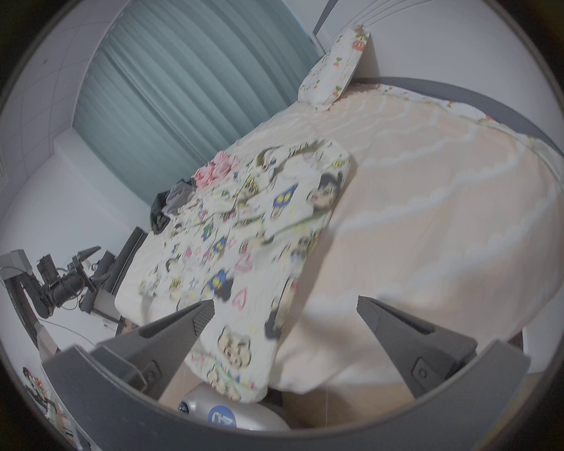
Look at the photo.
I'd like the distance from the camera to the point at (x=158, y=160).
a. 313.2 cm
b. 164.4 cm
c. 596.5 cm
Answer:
b
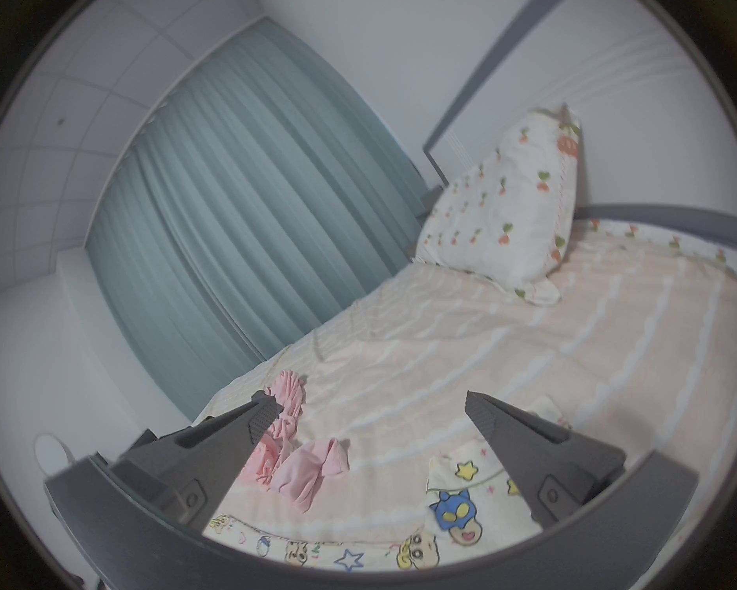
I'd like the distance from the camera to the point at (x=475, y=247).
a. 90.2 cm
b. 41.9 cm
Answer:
b
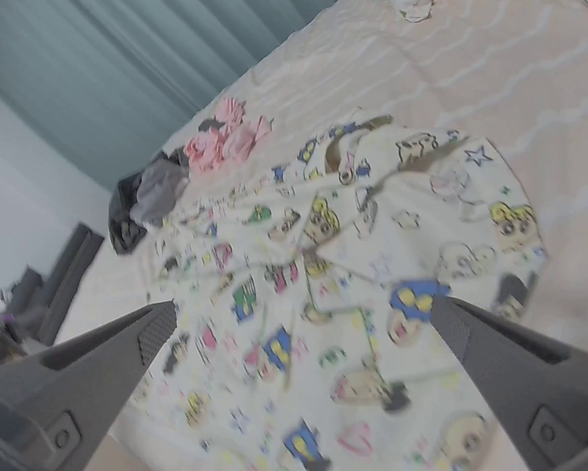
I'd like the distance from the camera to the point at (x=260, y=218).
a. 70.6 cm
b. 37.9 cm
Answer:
b
